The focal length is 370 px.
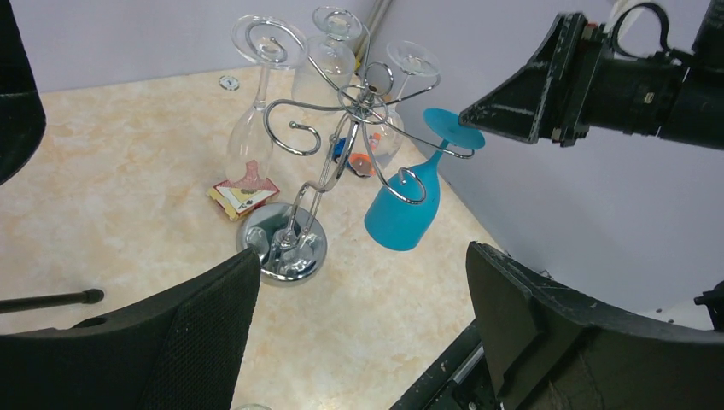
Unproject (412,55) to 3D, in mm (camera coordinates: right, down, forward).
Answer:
(54, -181, 444)

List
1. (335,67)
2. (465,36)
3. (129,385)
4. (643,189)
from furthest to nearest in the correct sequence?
(465,36) > (643,189) > (335,67) > (129,385)

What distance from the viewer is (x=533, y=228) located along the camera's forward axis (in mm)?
840

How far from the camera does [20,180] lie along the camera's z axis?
0.498m

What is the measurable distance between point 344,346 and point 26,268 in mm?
426

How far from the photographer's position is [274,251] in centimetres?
58.0

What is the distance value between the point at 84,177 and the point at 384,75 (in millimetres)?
477

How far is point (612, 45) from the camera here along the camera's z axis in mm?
289

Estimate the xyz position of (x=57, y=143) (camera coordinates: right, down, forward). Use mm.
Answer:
(-464, -91, 545)

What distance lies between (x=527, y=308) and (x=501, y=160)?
2.617 ft

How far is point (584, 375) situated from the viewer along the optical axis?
2.74 inches

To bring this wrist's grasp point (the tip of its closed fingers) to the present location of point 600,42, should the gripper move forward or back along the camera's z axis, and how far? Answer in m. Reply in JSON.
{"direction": "forward", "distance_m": 0.129}

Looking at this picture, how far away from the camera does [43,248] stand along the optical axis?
46.7 cm

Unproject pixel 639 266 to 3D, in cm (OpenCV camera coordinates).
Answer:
(52.7, 11.8, 70.9)

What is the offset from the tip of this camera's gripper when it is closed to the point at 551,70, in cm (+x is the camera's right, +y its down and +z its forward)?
(14.5, -12.5, 13.9)

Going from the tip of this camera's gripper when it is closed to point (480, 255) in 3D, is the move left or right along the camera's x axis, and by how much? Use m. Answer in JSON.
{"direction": "right", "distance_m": 0.040}

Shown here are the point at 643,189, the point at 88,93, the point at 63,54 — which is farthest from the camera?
the point at 643,189

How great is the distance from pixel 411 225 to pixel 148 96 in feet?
1.773

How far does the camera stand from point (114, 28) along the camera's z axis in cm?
57.2

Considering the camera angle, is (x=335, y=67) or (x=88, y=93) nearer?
(x=335, y=67)

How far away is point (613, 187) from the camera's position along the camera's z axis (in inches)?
27.28

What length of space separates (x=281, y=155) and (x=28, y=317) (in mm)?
433

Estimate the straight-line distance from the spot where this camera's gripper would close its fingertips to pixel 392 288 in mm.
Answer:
529

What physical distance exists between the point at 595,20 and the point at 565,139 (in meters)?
0.460

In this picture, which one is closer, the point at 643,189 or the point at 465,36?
the point at 643,189

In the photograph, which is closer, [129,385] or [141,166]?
[129,385]

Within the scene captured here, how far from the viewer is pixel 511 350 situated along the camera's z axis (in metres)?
0.104
